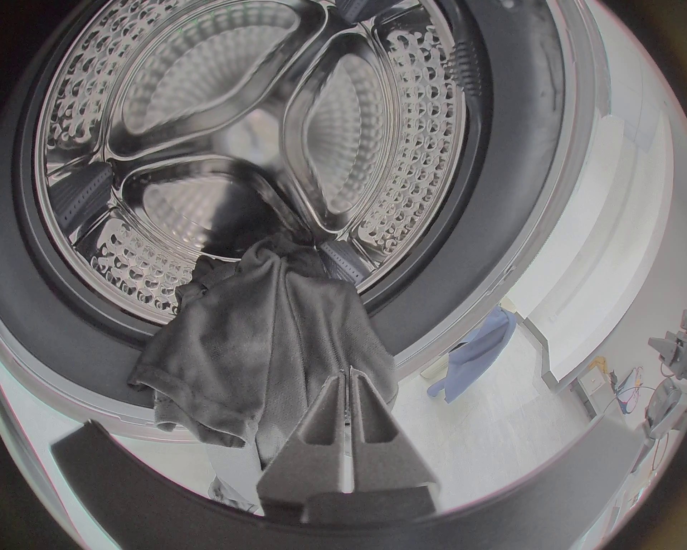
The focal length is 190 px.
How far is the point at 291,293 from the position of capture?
18.7 cm

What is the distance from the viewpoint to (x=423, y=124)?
9.11 inches

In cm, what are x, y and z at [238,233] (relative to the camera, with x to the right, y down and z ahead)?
(-20.2, -7.9, 32.8)

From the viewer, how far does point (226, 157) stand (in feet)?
0.670

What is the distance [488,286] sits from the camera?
0.388 feet

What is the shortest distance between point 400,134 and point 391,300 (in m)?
0.309

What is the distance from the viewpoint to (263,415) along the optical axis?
0.113 metres

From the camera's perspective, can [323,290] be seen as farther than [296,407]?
Yes

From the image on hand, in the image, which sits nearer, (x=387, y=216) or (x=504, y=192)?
(x=504, y=192)

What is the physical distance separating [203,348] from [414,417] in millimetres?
605

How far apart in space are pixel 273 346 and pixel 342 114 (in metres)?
0.347

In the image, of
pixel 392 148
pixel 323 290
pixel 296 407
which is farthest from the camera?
pixel 392 148

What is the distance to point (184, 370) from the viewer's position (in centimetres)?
10.5

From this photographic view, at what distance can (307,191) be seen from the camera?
30.5 centimetres

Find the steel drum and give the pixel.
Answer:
(237, 129)

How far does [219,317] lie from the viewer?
0.477 feet

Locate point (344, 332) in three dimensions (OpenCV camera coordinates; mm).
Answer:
(1, 53, 168)
